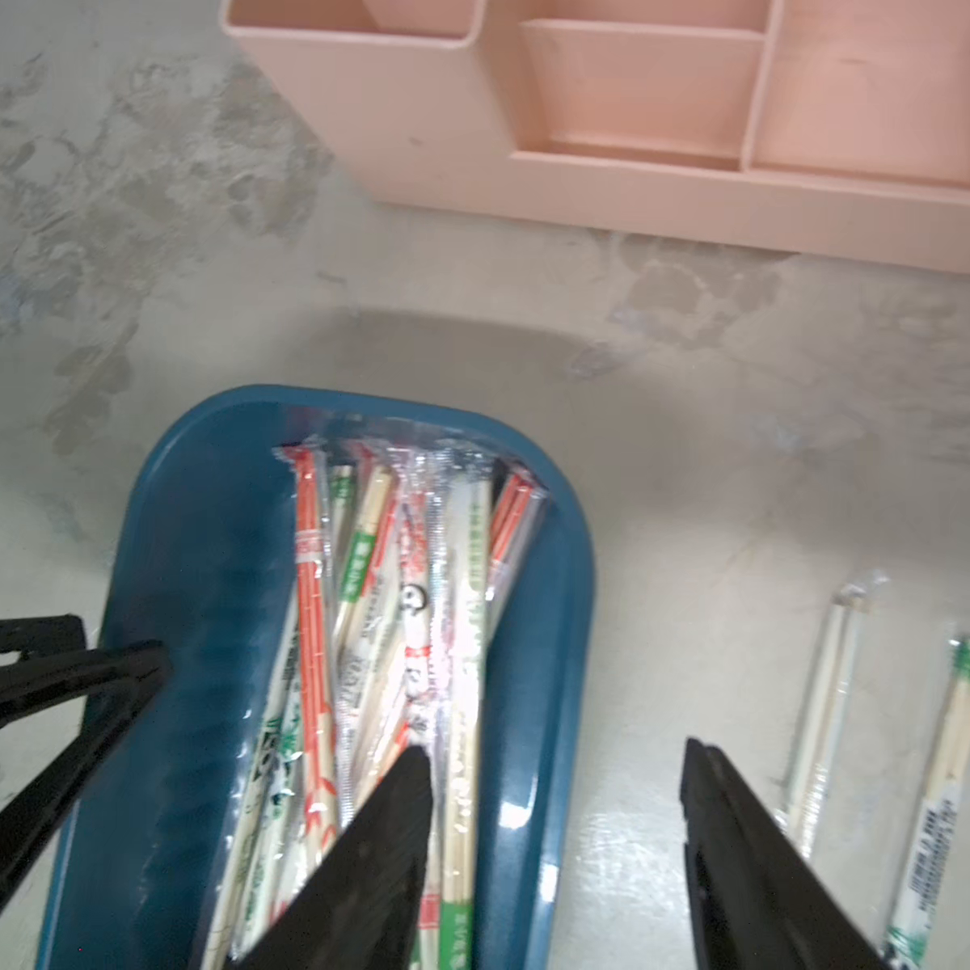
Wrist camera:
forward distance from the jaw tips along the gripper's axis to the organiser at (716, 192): 0.154 meters
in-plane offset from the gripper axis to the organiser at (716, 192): Right by 0.054 meters; up by 0.087 meters
